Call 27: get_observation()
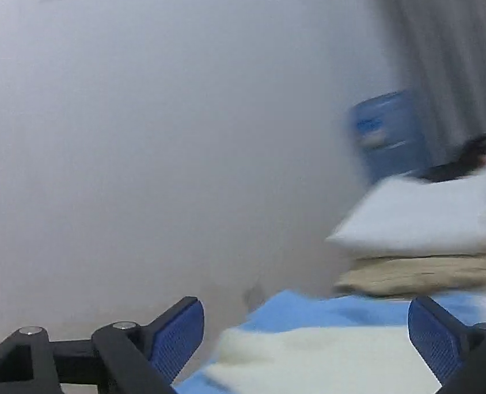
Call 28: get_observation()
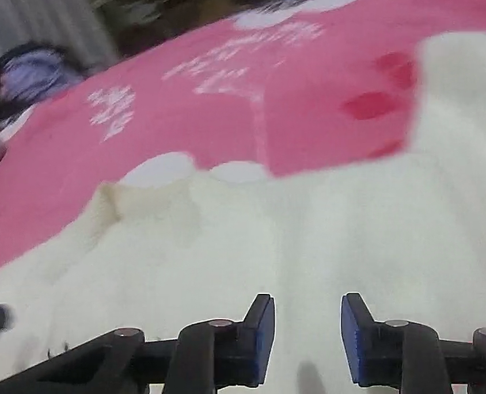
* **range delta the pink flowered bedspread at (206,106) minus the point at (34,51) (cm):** -66.7
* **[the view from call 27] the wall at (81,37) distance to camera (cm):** 96.9
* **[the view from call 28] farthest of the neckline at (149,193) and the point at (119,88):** point at (119,88)
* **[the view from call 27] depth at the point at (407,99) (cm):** 142.9
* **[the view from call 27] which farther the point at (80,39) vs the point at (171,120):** point at (171,120)
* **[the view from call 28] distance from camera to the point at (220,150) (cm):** 38.2
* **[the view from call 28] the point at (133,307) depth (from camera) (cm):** 26.7
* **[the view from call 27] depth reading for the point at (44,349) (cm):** 8.2
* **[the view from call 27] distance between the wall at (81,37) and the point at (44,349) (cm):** 104.9
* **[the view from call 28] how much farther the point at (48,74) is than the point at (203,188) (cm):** 77.7
